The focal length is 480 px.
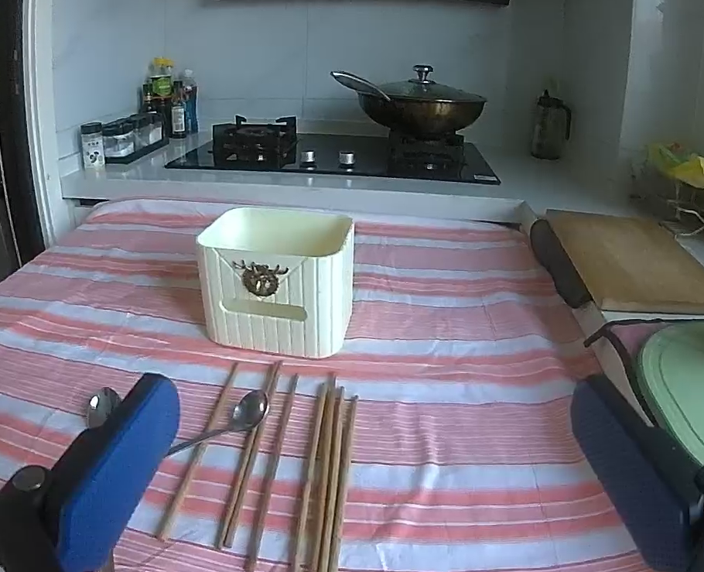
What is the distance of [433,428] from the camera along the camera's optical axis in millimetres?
433

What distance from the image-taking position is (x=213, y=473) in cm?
37.4

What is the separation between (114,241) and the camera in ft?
2.575

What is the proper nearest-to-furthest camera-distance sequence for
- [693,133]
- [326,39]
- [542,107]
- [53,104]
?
[693,133] → [53,104] → [542,107] → [326,39]

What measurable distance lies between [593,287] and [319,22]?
1.158m

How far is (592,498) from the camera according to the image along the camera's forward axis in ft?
1.115

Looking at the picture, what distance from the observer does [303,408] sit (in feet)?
1.498

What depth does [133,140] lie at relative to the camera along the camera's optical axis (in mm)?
1097

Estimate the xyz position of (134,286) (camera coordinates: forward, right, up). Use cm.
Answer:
(64.6, -31.9, -0.6)

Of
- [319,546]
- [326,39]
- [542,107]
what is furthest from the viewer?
[326,39]

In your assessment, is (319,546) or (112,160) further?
(112,160)

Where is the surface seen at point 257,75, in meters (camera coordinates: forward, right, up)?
(1.361, -0.303, 0.649)

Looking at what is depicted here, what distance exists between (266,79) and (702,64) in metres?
1.221

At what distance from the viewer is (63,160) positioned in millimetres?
947

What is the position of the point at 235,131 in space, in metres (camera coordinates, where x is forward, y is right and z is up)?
(1.161, -0.306, 0.395)

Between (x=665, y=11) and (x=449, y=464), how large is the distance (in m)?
0.992

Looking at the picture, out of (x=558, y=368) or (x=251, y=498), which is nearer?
(x=251, y=498)

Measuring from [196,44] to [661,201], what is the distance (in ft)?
4.537

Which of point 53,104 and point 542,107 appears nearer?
point 53,104

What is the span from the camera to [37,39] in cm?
75.5

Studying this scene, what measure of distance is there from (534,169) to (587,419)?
44.95 inches

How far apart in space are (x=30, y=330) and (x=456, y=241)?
2.271 feet

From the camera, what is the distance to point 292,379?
49.3 centimetres
